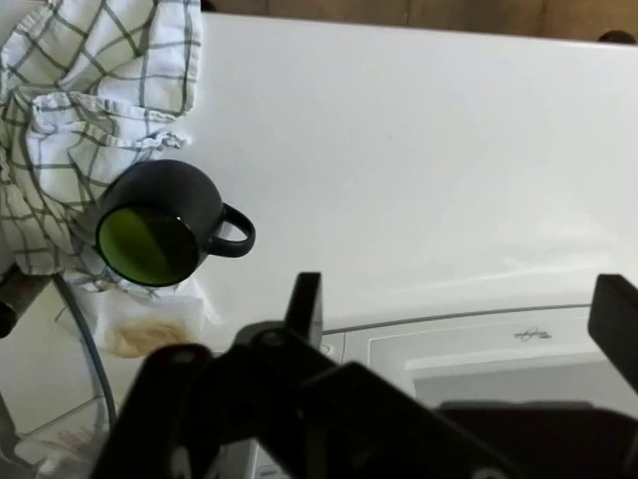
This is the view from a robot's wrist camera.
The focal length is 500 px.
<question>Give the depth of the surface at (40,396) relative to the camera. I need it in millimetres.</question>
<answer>approx. 718mm</answer>
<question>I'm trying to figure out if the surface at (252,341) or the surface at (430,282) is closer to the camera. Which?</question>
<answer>the surface at (252,341)</answer>
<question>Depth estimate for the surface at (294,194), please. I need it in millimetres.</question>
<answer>approx. 538mm</answer>
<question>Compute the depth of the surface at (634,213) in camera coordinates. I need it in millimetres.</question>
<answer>approx. 527mm</answer>
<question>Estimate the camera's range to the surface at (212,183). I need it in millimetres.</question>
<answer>approx. 508mm</answer>
